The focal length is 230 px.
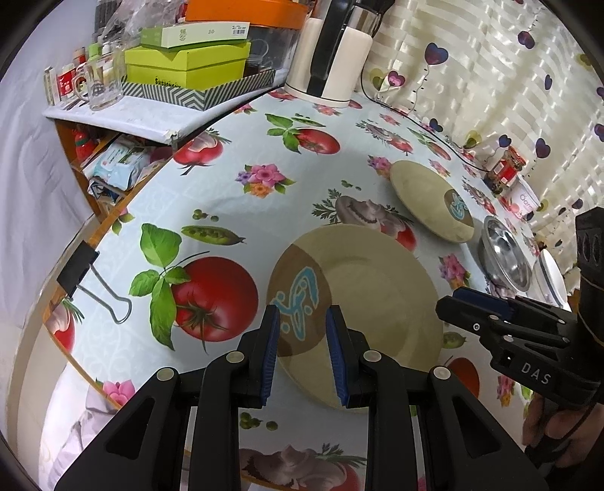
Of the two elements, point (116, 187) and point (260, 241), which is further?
point (116, 187)

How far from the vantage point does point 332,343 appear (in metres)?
0.10

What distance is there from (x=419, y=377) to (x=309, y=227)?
0.17 metres

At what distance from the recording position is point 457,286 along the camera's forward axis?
0.728 ft

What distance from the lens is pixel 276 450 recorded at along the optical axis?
0.367ft

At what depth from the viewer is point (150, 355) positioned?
0.13 meters

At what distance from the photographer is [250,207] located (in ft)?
0.69

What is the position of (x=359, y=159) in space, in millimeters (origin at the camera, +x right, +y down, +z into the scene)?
(83, -132, 300)

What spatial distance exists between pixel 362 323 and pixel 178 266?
14.6 cm

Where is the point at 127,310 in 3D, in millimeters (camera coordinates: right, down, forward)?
(-131, 43, 136)

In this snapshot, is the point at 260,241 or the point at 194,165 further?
the point at 194,165

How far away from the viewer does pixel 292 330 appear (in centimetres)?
14.1

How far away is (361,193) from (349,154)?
0.262ft

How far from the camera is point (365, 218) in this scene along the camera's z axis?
23.8cm

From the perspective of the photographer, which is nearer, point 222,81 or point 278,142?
point 278,142

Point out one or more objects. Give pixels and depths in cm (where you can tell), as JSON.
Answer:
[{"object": "glass mug", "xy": [100, 85]}, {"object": "white kettle", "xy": [332, 57]}, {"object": "binder clip", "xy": [81, 270]}, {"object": "white dish", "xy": [553, 280]}, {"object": "striped tray", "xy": [202, 99], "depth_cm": 27.4}, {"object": "steel bowl", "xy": [504, 255]}]

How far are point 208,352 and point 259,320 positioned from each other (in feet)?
0.14

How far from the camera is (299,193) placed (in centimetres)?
23.4
